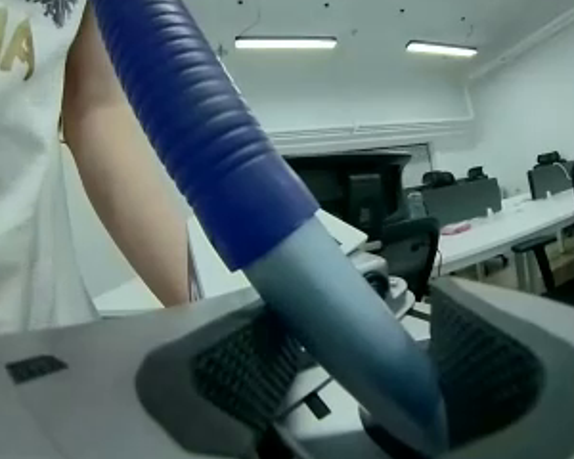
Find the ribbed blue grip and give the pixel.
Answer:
(176,100)

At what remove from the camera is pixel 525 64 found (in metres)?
2.903

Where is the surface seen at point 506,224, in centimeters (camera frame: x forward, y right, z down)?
(131.8, 117.4, 3.9)

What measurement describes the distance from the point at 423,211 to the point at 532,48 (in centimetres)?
397.1

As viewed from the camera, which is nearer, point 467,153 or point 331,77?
point 331,77

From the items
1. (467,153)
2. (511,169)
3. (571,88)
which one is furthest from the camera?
(467,153)

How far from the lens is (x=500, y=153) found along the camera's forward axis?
3966mm

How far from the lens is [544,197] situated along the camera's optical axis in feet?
5.560

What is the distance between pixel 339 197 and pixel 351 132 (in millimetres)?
4025

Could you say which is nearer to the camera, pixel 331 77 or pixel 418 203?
pixel 418 203

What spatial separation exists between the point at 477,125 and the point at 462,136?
38.6 cm

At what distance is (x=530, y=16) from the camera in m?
2.404

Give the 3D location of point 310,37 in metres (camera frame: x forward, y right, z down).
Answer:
(2.911, 0.186, -2.223)

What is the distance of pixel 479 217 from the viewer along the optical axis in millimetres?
1635

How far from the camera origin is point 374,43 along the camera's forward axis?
378.2cm

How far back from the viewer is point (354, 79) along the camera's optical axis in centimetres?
411.2

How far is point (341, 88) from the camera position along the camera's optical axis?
13.542 ft

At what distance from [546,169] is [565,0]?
285.6cm
